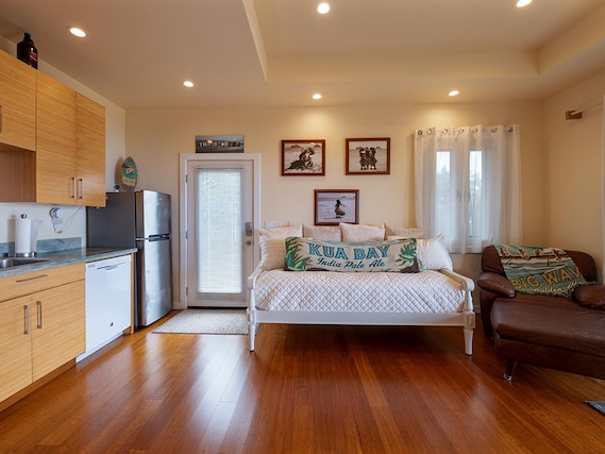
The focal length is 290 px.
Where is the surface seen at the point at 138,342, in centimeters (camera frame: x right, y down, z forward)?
(-153, 108, 269)

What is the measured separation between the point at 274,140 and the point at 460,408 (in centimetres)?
315

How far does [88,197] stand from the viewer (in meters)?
2.63

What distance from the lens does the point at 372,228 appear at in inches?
136

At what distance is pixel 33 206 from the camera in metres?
2.43

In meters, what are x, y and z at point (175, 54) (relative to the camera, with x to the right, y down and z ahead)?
(-1.07, -1.45, 2.44)

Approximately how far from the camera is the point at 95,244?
3017mm

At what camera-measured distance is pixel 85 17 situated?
6.45ft

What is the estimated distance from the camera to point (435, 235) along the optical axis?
3.52m

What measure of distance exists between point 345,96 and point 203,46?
65.1 inches

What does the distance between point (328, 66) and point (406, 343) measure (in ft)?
9.34

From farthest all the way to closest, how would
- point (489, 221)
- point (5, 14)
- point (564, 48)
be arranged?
point (489, 221) → point (564, 48) → point (5, 14)

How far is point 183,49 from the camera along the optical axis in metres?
2.36

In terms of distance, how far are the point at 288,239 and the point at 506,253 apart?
2257mm

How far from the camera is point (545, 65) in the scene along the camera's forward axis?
2.93m

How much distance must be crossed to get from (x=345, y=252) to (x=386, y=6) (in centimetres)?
209

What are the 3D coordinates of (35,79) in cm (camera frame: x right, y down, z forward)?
(-195, -108, 207)

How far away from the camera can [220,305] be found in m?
3.70

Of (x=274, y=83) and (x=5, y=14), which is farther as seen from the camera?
(x=274, y=83)

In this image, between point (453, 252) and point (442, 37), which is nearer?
point (442, 37)

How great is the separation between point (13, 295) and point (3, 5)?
1873 mm

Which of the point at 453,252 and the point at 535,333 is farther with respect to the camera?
the point at 453,252

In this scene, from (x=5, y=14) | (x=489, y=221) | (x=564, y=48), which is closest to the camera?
(x=5, y=14)
